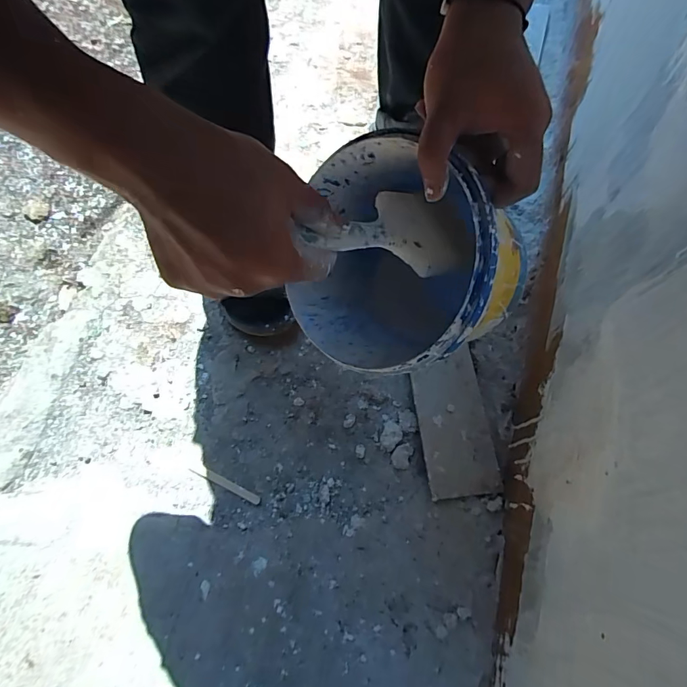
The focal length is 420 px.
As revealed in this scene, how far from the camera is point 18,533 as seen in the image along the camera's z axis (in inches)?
21.22

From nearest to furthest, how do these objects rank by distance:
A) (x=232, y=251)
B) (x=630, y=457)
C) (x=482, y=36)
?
(x=232, y=251) → (x=482, y=36) → (x=630, y=457)

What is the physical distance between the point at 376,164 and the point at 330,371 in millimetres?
363

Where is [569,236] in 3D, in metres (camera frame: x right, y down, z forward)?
(0.310, -0.147, 0.566)

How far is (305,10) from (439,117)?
98.1 centimetres

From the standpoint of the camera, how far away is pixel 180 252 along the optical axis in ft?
0.660

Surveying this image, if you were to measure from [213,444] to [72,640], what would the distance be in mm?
262

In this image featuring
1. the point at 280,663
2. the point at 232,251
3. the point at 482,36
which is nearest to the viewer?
the point at 232,251

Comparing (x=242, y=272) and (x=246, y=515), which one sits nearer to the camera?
(x=242, y=272)

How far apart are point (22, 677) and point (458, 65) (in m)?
0.733

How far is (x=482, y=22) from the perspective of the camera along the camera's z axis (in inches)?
8.86

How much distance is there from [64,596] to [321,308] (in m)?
0.488

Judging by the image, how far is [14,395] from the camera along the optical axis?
0.615 metres

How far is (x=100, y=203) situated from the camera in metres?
0.819

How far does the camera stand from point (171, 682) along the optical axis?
0.490 meters

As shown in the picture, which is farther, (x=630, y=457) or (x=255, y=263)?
(x=630, y=457)

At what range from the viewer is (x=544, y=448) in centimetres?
46.7

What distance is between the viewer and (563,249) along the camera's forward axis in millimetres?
573

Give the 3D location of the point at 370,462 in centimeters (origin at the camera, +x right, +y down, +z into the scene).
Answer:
(3.8, 16.5, 58.4)

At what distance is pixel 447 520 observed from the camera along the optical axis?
1.753ft

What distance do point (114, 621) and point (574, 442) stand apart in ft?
1.842

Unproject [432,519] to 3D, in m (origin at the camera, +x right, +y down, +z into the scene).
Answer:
(0.115, 0.227, 0.538)

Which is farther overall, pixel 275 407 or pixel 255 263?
pixel 275 407
